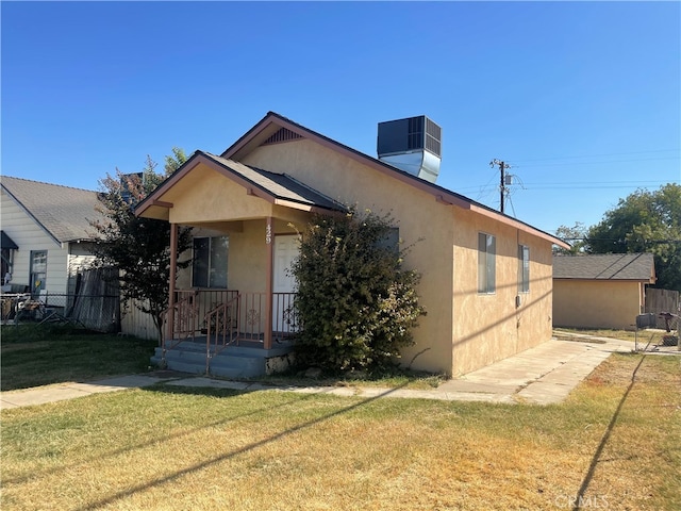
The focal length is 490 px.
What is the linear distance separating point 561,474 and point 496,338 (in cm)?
730

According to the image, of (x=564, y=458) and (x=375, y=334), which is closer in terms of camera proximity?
(x=564, y=458)

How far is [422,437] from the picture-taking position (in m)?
5.54

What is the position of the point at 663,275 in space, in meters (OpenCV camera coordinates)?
(22.11, 1.35, 33.72)

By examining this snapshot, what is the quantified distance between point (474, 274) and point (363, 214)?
8.67ft

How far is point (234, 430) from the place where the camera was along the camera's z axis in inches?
226

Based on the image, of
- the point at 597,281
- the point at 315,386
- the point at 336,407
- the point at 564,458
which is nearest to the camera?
the point at 564,458

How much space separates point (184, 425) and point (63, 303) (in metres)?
12.5

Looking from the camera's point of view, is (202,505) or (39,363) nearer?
(202,505)

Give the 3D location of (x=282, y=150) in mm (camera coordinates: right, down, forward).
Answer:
(-1396, -2522, 11852)

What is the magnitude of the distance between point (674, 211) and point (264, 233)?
45.9 m

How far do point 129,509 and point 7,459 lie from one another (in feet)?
6.37

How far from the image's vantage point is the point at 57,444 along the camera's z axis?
5.23 m

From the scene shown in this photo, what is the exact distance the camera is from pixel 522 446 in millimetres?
5230

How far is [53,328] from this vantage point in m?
13.8

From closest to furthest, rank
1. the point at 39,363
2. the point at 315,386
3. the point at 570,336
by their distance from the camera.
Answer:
the point at 315,386
the point at 39,363
the point at 570,336

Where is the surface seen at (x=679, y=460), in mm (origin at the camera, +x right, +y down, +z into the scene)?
(3366, 2034, 4891)

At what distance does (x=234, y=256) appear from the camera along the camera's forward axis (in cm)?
1180

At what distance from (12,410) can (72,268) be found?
10.5 m

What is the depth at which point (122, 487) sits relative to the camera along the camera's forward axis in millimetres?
4152

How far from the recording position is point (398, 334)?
898cm

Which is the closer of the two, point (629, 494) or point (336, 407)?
point (629, 494)

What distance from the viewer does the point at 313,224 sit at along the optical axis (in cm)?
973
